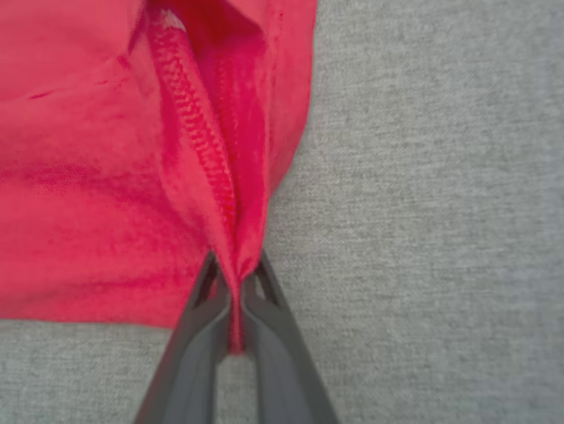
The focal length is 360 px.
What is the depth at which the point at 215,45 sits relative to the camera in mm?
117

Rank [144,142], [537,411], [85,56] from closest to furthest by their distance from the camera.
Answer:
[537,411] → [144,142] → [85,56]

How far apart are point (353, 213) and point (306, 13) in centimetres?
7.8

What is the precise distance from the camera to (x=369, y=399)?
0.313 ft

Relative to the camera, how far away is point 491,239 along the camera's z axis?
10.6 cm

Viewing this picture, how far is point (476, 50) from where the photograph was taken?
127 millimetres

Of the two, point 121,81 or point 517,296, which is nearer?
point 517,296

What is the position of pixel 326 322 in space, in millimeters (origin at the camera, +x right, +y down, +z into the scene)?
(12, 30, 101)

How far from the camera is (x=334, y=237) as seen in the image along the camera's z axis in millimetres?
108

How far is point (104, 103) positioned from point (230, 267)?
77 millimetres

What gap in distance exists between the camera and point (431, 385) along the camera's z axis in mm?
96

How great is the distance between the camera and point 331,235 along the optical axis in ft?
0.356

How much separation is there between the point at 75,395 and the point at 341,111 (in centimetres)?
12.2

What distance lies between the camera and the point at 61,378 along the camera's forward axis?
10.1 centimetres

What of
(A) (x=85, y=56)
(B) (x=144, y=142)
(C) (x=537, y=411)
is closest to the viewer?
(C) (x=537, y=411)

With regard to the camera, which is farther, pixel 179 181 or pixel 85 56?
pixel 85 56

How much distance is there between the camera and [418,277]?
10.4 cm

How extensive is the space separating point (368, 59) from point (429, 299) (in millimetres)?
80

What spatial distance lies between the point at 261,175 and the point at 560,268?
0.264 ft

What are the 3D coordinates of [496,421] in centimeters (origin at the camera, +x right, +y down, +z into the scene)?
(5.1, 5.0, 9.3)

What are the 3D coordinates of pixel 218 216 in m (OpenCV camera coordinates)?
(-0.017, 0.001, 0.098)

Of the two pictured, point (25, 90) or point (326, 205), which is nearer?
point (326, 205)

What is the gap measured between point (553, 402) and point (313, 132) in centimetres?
9.4
